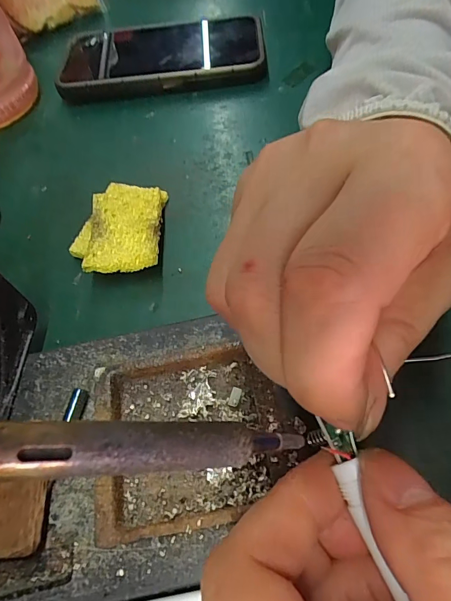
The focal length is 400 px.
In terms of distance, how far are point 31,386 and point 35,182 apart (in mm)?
151

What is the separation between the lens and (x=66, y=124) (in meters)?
0.292

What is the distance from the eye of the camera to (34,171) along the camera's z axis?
0.271 metres

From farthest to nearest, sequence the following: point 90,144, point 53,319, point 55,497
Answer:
point 90,144 → point 53,319 → point 55,497

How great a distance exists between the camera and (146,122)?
282 millimetres

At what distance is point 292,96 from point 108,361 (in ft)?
0.724

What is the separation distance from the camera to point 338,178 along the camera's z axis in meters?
0.095

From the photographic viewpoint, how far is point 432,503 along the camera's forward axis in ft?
0.276

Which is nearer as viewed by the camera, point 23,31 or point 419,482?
point 419,482

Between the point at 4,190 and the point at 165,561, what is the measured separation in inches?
9.56

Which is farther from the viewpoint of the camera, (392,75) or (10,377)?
(10,377)

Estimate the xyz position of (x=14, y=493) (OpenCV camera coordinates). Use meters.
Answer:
(-0.079, 0.072, 0.148)

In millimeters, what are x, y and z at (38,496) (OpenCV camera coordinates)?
(-69, 72, 146)

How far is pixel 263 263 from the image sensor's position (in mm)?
92

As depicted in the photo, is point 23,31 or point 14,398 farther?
point 23,31

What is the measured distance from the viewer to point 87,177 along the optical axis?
263 millimetres

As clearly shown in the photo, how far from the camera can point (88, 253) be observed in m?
0.208

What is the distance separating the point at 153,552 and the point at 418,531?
0.098 m

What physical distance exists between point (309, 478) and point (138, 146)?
0.243 meters

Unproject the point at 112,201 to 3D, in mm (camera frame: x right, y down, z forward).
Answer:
(-64, -57, 227)

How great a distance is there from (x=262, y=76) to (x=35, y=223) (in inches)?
7.44

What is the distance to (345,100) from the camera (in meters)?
0.169

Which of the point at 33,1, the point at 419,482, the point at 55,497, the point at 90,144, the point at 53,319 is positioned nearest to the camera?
the point at 419,482
